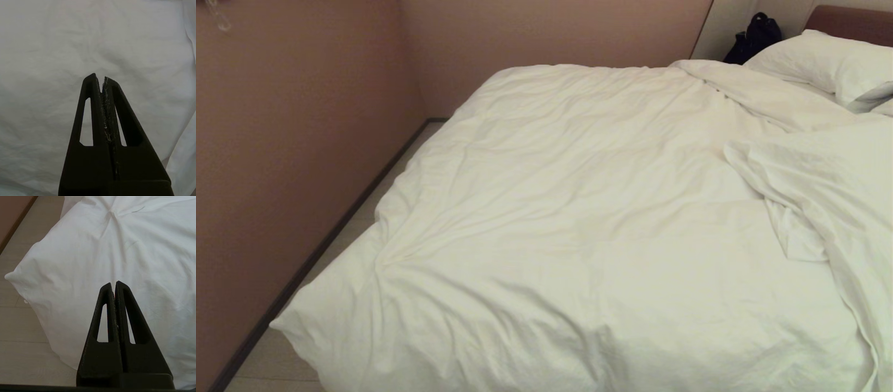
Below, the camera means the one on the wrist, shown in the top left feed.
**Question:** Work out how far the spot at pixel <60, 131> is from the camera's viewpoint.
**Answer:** 33.9cm.

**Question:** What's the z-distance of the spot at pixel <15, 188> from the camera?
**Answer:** 41.1cm.

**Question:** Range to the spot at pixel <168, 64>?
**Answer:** 31.8cm.

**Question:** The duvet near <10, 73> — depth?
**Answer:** 30.2cm.

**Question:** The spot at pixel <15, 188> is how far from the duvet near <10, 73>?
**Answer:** 24.9cm.

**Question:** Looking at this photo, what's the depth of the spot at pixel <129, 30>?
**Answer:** 32.6cm.

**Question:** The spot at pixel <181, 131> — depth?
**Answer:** 33.2cm.

